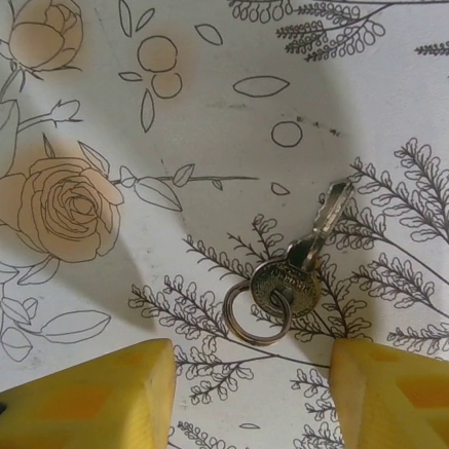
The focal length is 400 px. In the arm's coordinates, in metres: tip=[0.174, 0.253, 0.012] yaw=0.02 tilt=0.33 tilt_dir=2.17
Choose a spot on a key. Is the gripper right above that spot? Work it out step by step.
Key: at (294, 277)
Going straight down, the gripper lands at: (256, 354)
Offset right in the image ≈ 0.008 m
Offset up in the image ≈ 0.020 m
Image right, in the arm's axes = (cos(yaw), sin(yaw)) = (cos(0.02), sin(0.02)) = (1.000, 0.020)
Image up, in the arm's axes = (-sin(yaw), cos(yaw)) = (-0.020, 1.000)
Move = offset right × image right + offset up × image up = 0.008 × (1.000, 0.020) + 0.020 × (-0.020, 1.000) = (0.008, 0.020) m
Goal = tip + move = (0.174, 0.253) + (0.008, 0.020) = (0.182, 0.273) m
Length of the move = √(0.008² + 0.020²) = 0.022 m
Lined up (within 0.02 m)? 0.022 ≥ 0.02, so no
